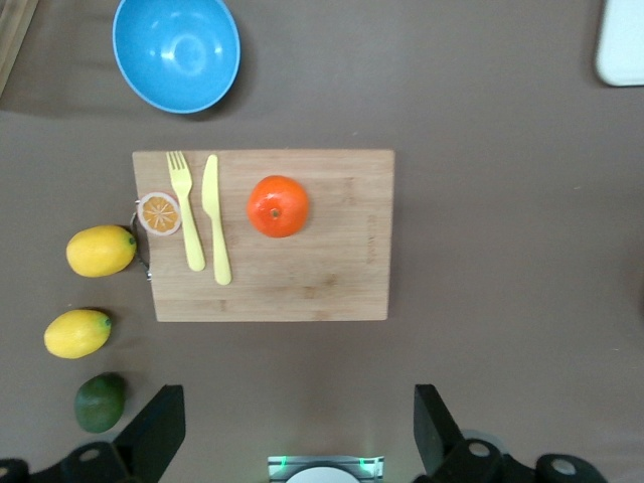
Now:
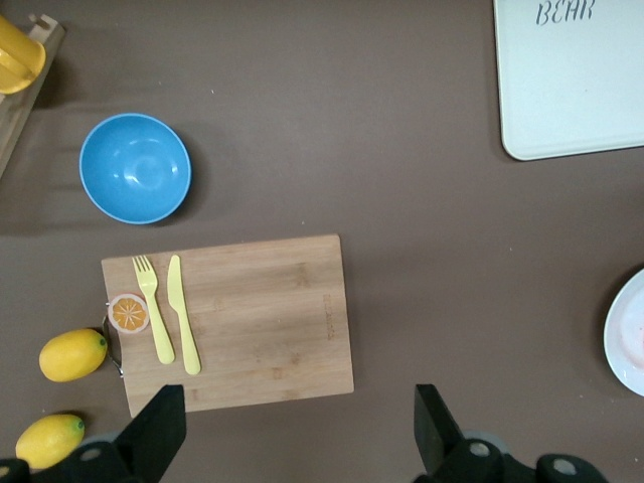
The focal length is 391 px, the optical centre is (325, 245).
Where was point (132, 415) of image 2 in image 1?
[158, 319]
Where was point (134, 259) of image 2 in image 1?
[168, 154]
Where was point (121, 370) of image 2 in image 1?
[149, 273]
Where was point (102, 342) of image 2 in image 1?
[131, 241]
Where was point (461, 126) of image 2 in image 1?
[552, 36]
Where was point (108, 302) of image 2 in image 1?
[138, 199]
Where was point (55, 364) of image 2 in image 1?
[83, 258]
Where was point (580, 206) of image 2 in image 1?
out of view
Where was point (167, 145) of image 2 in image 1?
[213, 23]
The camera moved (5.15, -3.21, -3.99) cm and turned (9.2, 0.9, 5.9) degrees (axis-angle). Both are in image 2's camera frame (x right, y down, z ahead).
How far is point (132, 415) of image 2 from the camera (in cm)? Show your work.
Match in image 1: (158, 319)
Lens distortion: small
Without the rotation = (158, 319) rotated by (-9.2, -0.9, -5.9) degrees = (155, 406)
Shift in x = 155 - 132 = 23 px
Pixels from centre = 155 - 325 = -170 px
Depth = (focal length · move right - pixels from centre · move ahead) / shift = (391 · 5.15 - (-170) · (-3.99)) / 23 = (2013.65 - 678.3) / 23 = 1335.35 / 23 = 58.1 cm
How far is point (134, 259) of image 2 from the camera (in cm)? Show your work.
Match in image 1: (168, 154)
Lens distortion: small
Without the rotation = (168, 154) rotated by (-9.2, -0.9, -5.9) degrees = (159, 234)
Shift in x = 159 - 134 = 25 px
Pixels from centre = 159 - 325 = -166 px
Depth = (focal length · move right - pixels from centre · move ahead) / shift = (391 · 5.15 - (-166) · (-3.99)) / 25 = (2013.65 - 662.34) / 25 = 1351.31 / 25 = 54.1 cm
